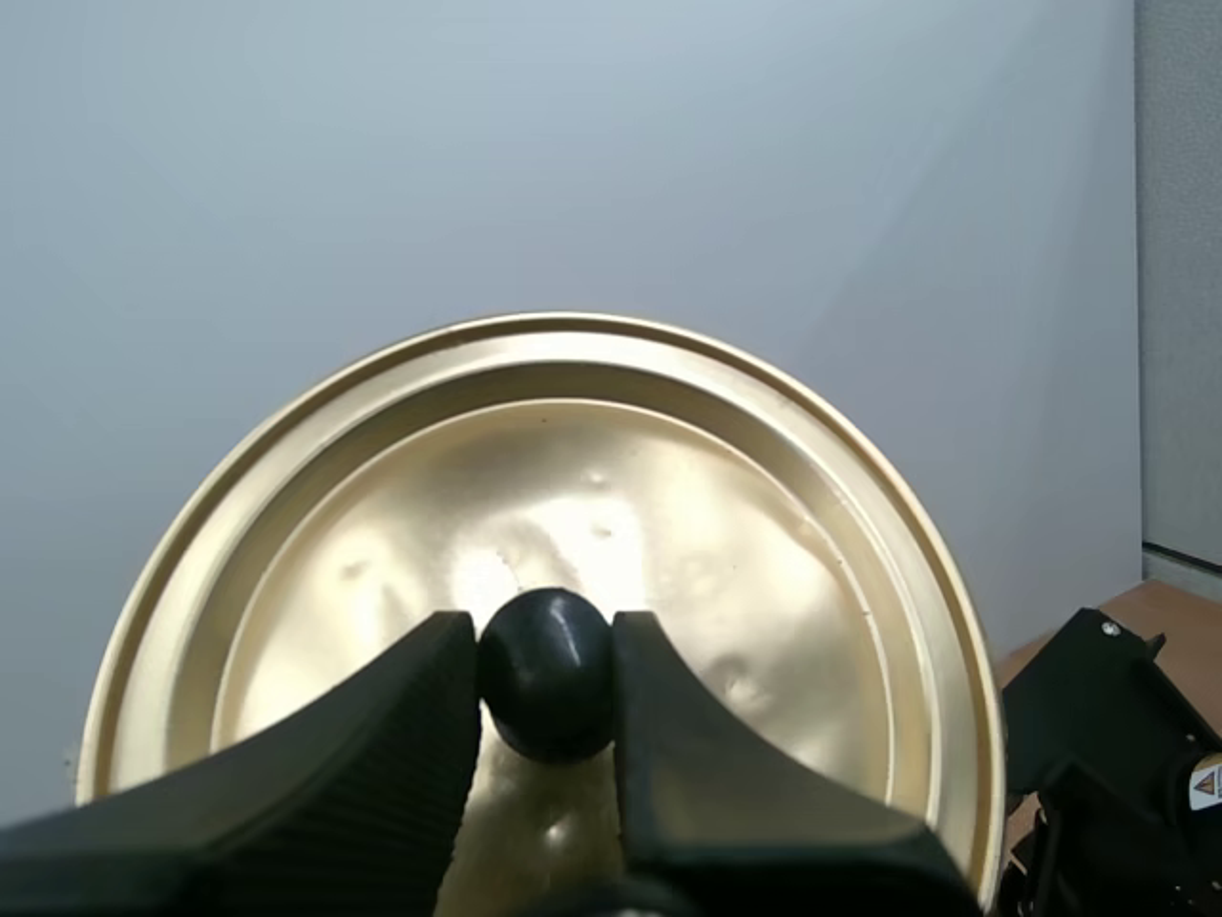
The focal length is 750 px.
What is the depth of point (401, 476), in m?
0.164
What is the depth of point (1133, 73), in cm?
62.4
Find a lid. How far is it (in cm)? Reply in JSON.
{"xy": [625, 463], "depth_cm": 16.6}
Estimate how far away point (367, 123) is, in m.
0.399
